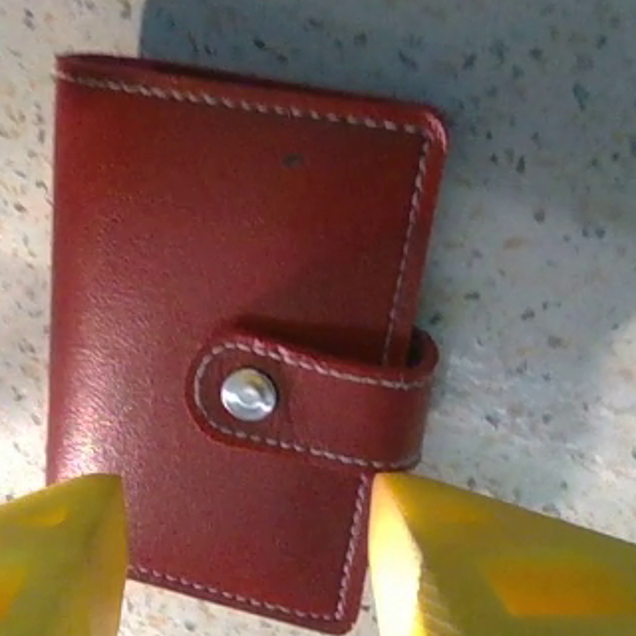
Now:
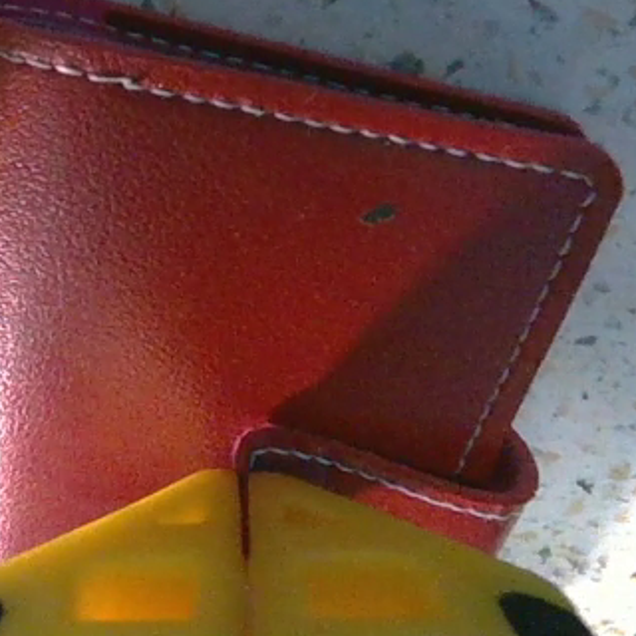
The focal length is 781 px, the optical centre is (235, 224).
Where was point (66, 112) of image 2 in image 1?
[115, 114]
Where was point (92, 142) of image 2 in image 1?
[126, 133]
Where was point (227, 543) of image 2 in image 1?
on the gripper
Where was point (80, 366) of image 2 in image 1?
[120, 277]
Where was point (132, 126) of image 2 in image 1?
[146, 123]
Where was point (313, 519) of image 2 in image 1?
on the gripper
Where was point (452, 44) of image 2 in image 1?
[356, 85]
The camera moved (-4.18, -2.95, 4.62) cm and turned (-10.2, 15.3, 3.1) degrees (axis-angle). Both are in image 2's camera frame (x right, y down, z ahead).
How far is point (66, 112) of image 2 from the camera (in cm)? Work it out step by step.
Same point in image 1: (115, 114)
Lens distortion: small
With the camera's turn undone = (115, 114) rotated by (10.2, -15.3, -3.1) degrees = (-136, -36)
Parallax in x = -136 - 66 = -202 px
Pixels from centre = -136 - 235 = -371 px
Depth = (focal length * move right - pixels from centre * move ahead) / parallax = (781 * (-4.18) - (-371) * 4.62) / (-202) = (-3264.58 - (-1714.02)) / (-202) = -1550.56 / (-202) = 7.7 cm
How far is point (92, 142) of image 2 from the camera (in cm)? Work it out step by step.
Same point in image 1: (126, 133)
Lens distortion: small
With the camera's turn undone = (126, 133) rotated by (10.2, -15.3, -3.1) degrees = (-120, -14)
Parallax in x = -120 - 92 = -212 px
Pixels from centre = -120 - 235 = -355 px
Depth = (focal length * move right - pixels from centre * move ahead) / parallax = (781 * (-4.18) - (-355) * 4.62) / (-212) = (-3264.58 - (-1640.1)) / (-212) = -1624.48 / (-212) = 7.7 cm
